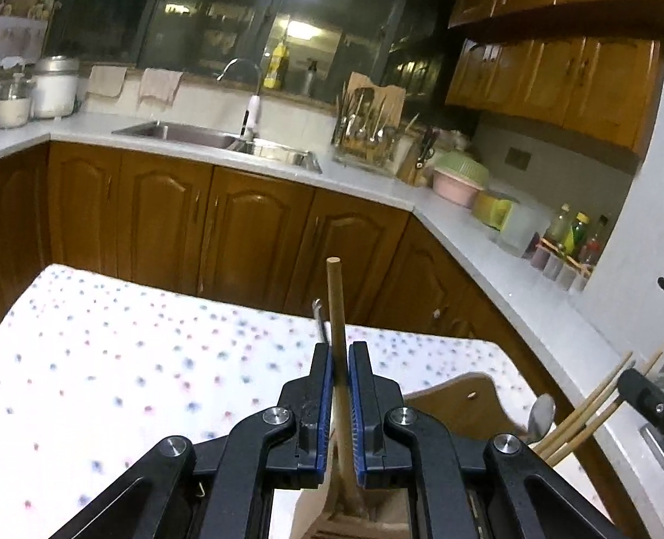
Which one is less deep in the scene, the wooden utensil holder at <352, 523> or the spoon at <539, 416>?
Options: the spoon | the wooden utensil holder
the wooden utensil holder
How far back from the lens is point <445, 181>?
Options: 100.3 inches | 57.8 inches
57.8 inches
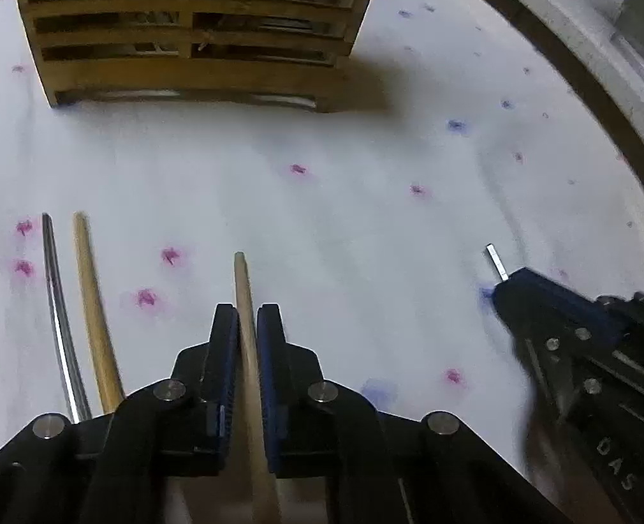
Which one is less deep in the scene, the metal utensil handle at <58, 302> or point <340, 457>?
Options: the metal utensil handle at <58, 302> | point <340, 457>
point <340, 457>
How far back from the lens is the wooden chopstick at <244, 302>?
Options: 5.0 inches | 3.5 inches
5.0 inches
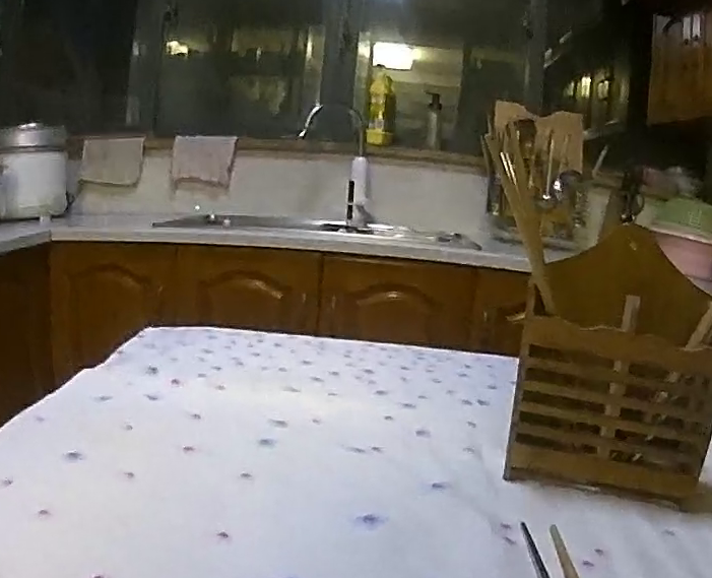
Which one is less deep in the scene, point <478, 61> or the wooden slatted utensil holder at <620, 405>?
Options: the wooden slatted utensil holder at <620, 405> | point <478, 61>
the wooden slatted utensil holder at <620, 405>
How far back from the lens is point <54, 194>?
Options: 239.9 inches | 68.1 inches | 127.8 inches | 450.3 inches
68.1 inches
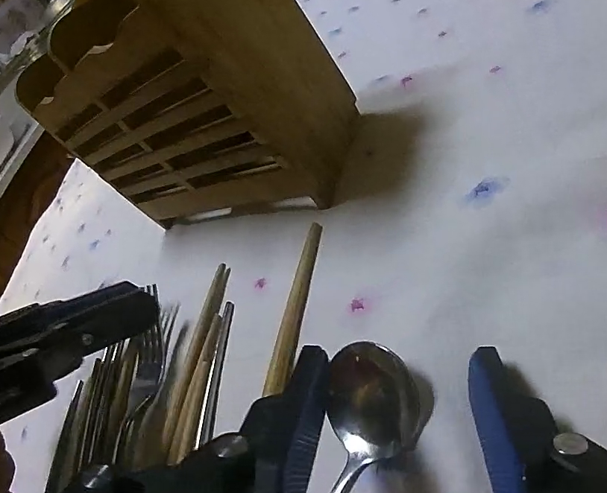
Which one is less deep in the scene, point <315, 110> or the metal spoon at <371, 404>?
Options: point <315, 110> | the metal spoon at <371, 404>
the metal spoon at <371, 404>
How far back from the lens is point <582, 174>?
Options: 5.0 inches | 23.3 inches | 14.0 inches | 8.4 inches
5.0 inches
